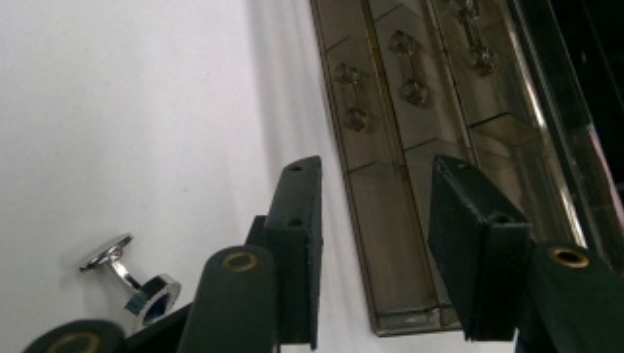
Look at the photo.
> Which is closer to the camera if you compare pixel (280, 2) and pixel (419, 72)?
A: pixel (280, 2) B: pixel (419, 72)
B: pixel (419, 72)
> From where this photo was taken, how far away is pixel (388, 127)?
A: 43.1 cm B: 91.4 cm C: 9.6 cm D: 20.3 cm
D: 20.3 cm
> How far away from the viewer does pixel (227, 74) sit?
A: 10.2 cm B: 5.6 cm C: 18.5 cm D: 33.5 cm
C: 18.5 cm
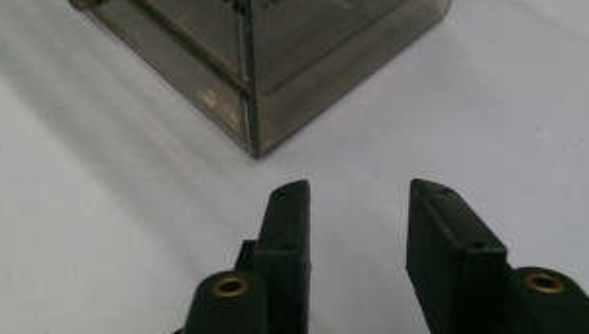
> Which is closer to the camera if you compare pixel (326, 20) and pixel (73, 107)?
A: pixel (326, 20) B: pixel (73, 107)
A: pixel (326, 20)
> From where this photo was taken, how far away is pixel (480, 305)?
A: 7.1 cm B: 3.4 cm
A: 7.1 cm
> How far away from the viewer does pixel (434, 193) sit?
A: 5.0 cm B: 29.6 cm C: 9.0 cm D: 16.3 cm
C: 9.0 cm
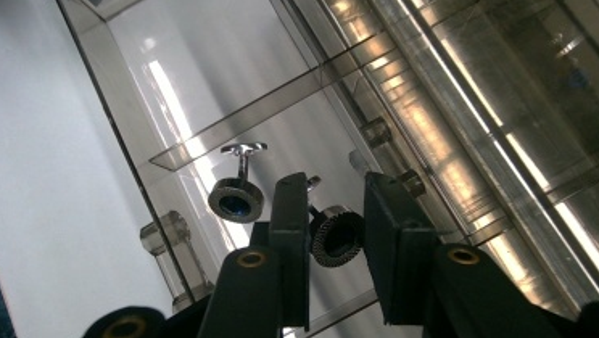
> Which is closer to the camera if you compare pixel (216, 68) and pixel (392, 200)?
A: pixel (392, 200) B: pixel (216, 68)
A: pixel (392, 200)
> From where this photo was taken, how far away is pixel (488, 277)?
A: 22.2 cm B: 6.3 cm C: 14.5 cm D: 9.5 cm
B: 6.3 cm
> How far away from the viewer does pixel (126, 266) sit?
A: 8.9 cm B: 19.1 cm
B: 19.1 cm
